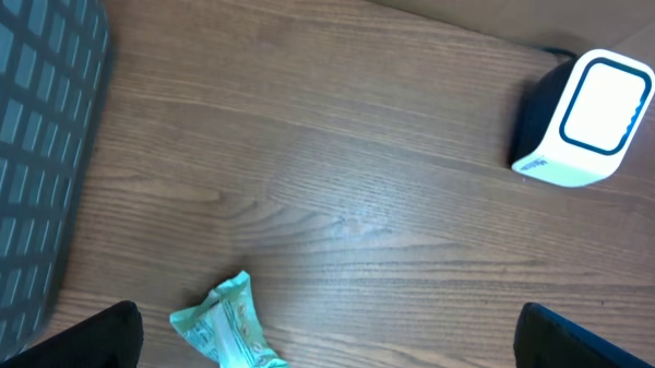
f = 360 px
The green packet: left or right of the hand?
left

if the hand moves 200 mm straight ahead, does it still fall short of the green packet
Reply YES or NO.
NO

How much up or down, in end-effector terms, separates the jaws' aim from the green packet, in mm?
168 down

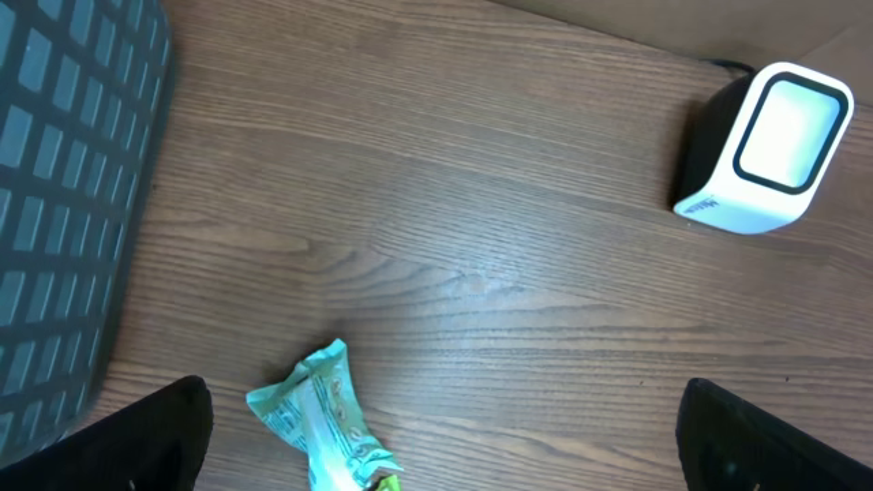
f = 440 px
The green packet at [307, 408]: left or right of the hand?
left

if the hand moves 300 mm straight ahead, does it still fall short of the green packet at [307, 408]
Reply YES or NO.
NO

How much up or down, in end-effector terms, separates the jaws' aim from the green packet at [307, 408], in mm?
168 down

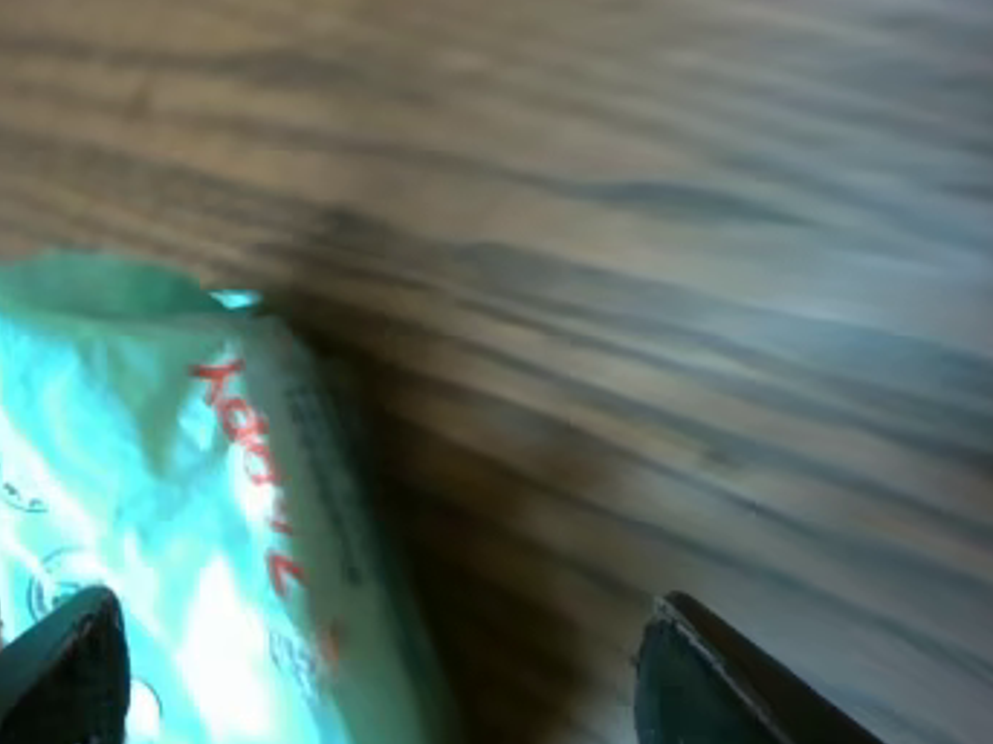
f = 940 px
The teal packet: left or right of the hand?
left

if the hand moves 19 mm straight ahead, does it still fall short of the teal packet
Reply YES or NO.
YES

